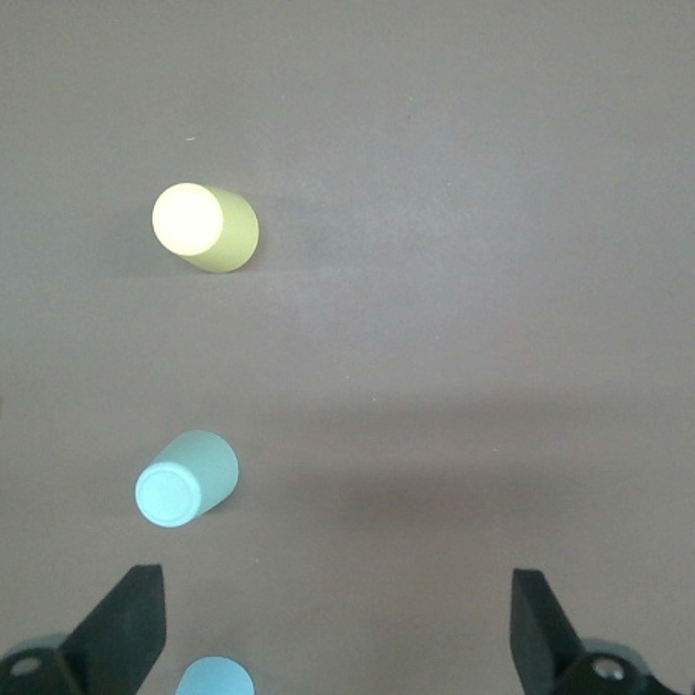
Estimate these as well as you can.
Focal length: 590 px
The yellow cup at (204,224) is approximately 6.4 centimetres in width.
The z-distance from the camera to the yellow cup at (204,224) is 46.1 centimetres.
